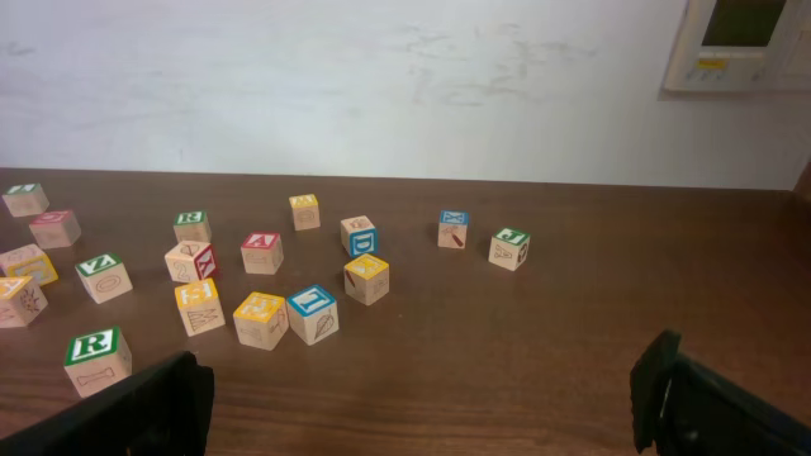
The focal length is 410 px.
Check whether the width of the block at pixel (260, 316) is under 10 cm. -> Yes
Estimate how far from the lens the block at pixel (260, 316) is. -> 32.0 cm
